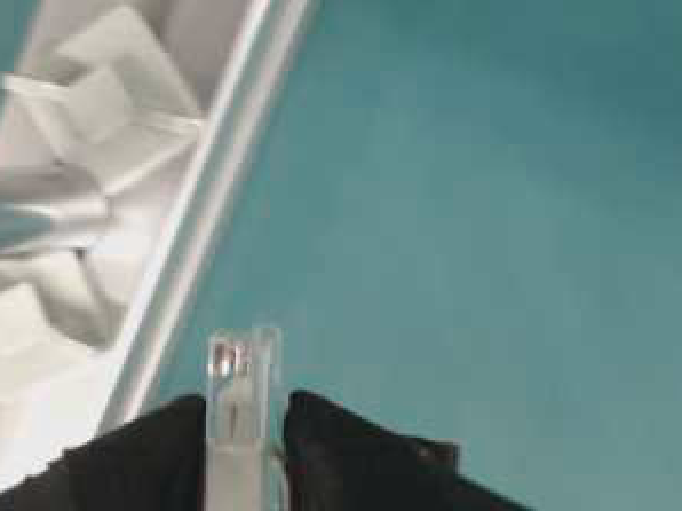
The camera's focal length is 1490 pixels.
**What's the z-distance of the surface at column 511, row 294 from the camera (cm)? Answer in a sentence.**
The z-distance from the camera to the surface at column 511, row 294 is 22.1 cm.

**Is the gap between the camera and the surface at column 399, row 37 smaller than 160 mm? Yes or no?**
no

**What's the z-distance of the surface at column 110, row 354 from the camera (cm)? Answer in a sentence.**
From the viewpoint of this photo, the surface at column 110, row 354 is 20.2 cm away.

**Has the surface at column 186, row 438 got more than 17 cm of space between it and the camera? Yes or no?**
no

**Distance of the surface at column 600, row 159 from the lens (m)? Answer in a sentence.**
The depth of the surface at column 600, row 159 is 0.217 m.

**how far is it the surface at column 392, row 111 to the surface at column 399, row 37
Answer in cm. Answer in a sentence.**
The surface at column 399, row 37 lies at a distance from the surface at column 392, row 111 of about 1.1 cm.

